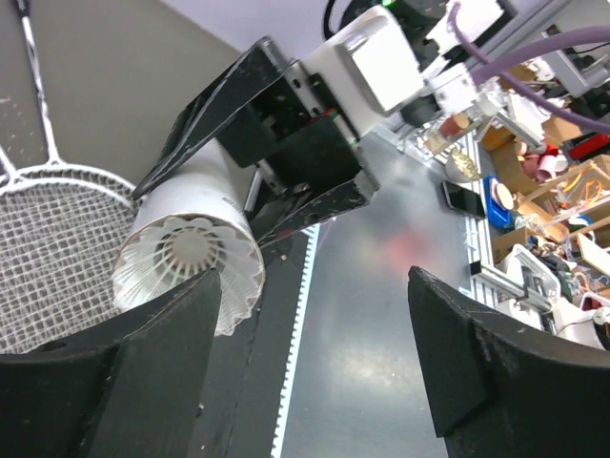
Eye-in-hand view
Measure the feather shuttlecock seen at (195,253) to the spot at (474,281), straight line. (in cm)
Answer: ~75 centimetres
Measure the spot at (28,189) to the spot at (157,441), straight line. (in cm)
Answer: ~42 centimetres
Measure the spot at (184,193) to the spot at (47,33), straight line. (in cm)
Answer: ~48 centimetres
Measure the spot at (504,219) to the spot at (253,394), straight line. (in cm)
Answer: ~250 centimetres
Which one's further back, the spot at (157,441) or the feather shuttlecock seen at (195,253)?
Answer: The feather shuttlecock seen at (195,253)
